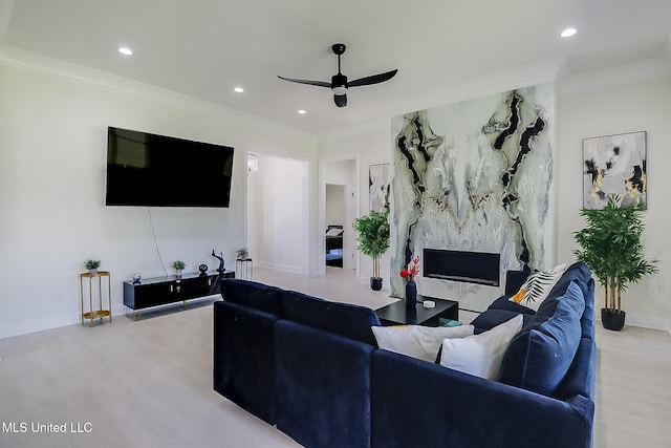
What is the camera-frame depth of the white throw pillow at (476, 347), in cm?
140.1
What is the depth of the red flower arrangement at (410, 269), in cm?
358.6
